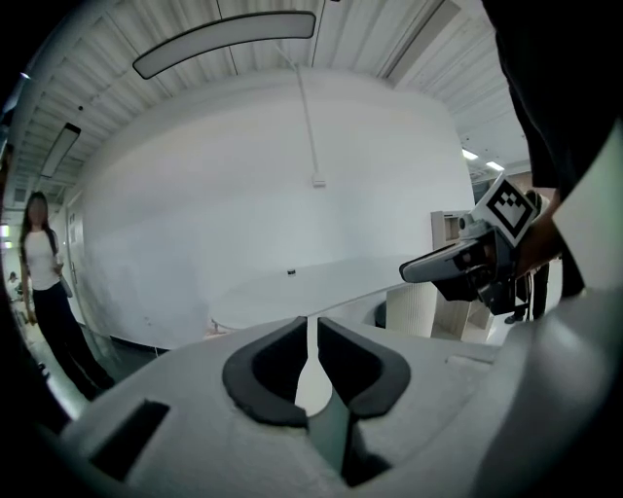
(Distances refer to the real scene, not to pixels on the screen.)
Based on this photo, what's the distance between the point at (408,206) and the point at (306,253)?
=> 94.0cm
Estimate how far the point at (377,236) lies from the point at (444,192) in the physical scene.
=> 98.8cm
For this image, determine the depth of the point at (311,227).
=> 99.2cm
